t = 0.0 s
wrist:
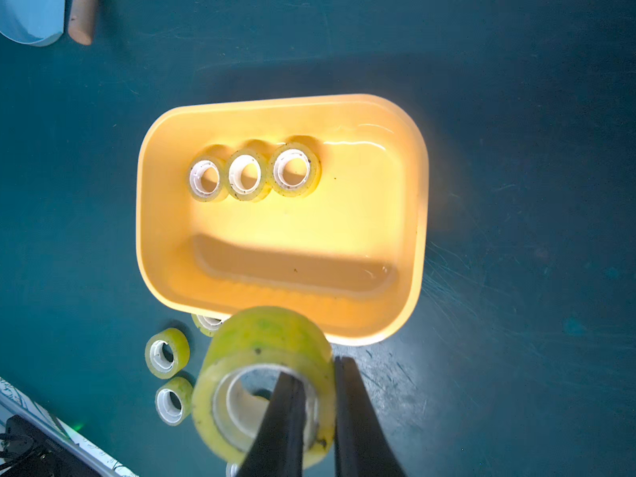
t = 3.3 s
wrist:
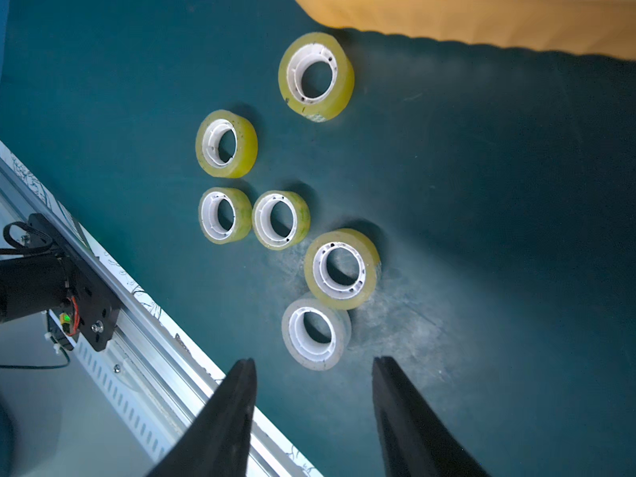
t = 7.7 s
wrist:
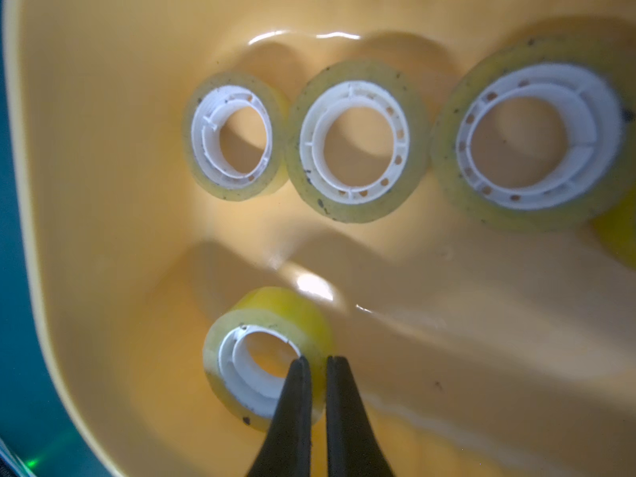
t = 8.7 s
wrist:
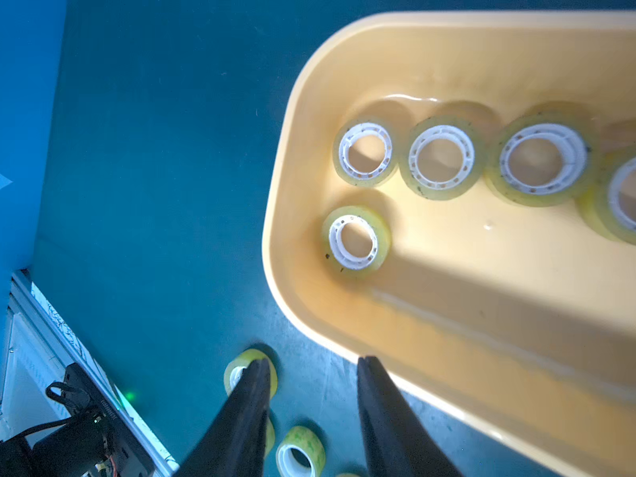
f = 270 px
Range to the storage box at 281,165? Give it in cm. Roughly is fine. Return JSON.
{"value_cm": 14}
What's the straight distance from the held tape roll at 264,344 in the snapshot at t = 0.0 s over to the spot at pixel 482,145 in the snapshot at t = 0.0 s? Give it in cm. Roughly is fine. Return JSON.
{"value_cm": 23}
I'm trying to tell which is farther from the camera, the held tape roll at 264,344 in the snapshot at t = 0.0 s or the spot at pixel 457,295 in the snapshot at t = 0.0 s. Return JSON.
{"value": "spot at pixel 457,295 in the snapshot at t = 0.0 s"}
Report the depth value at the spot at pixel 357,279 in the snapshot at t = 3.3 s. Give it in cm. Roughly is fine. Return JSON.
{"value_cm": 17}
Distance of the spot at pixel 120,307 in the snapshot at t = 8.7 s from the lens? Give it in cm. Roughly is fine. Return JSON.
{"value_cm": 33}
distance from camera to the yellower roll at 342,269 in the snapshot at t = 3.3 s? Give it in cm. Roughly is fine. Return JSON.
{"value_cm": 19}
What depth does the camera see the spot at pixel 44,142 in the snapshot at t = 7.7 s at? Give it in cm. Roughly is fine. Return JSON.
{"value_cm": 7}
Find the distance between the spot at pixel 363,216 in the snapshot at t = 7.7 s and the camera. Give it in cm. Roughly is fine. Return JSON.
{"value_cm": 9}
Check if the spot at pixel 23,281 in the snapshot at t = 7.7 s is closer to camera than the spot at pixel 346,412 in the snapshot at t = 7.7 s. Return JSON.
{"value": false}
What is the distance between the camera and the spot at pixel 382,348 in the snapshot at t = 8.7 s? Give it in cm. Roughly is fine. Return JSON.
{"value_cm": 16}
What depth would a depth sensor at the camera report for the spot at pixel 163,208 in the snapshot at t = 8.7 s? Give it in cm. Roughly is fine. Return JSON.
{"value_cm": 29}
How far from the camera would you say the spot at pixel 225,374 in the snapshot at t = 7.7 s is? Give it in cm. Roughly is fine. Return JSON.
{"value_cm": 10}
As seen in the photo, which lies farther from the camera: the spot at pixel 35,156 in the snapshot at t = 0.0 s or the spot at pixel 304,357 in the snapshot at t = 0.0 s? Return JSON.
{"value": "spot at pixel 35,156 in the snapshot at t = 0.0 s"}
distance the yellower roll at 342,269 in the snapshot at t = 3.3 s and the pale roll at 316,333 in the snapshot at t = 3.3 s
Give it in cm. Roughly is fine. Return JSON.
{"value_cm": 5}
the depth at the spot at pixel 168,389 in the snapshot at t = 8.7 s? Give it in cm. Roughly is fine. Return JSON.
{"value_cm": 31}
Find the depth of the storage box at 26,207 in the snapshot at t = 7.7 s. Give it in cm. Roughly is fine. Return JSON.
{"value_cm": 7}
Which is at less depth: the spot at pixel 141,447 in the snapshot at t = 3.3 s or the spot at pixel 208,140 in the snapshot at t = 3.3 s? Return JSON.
{"value": "spot at pixel 208,140 in the snapshot at t = 3.3 s"}
